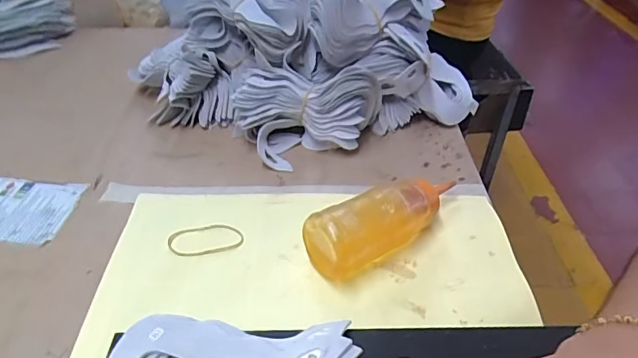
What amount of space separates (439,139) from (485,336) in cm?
24.5

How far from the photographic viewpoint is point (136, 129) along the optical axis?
49.1 centimetres

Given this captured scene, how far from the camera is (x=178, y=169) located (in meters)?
0.458

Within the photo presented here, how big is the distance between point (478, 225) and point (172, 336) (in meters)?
0.265

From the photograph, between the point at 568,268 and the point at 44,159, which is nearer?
the point at 44,159

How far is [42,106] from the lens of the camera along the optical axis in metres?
0.528

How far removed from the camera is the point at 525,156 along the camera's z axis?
5.663ft

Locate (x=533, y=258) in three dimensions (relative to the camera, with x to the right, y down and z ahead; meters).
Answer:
(0.620, 0.230, 1.393)

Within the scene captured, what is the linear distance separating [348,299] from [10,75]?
1.670ft

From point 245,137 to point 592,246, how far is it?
1.309 metres

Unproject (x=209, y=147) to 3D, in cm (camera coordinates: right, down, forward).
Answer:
(-11.0, -3.2, 48.5)

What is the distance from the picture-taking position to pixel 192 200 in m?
0.424

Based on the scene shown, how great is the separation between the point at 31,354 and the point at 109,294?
0.058 m

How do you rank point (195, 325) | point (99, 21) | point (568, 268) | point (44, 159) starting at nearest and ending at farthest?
point (195, 325) < point (44, 159) < point (99, 21) < point (568, 268)

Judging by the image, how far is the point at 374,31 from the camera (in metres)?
0.475

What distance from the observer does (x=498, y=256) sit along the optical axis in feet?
1.254

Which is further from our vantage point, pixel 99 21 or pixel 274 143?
pixel 99 21

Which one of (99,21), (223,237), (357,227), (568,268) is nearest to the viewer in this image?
(357,227)

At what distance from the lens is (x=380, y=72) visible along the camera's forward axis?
0.475 m

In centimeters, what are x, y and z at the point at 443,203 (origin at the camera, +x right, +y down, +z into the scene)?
(11.1, 2.2, 42.8)

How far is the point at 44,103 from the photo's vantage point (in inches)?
21.00

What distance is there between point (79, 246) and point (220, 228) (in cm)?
11.0

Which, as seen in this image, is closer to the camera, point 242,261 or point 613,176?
point 242,261
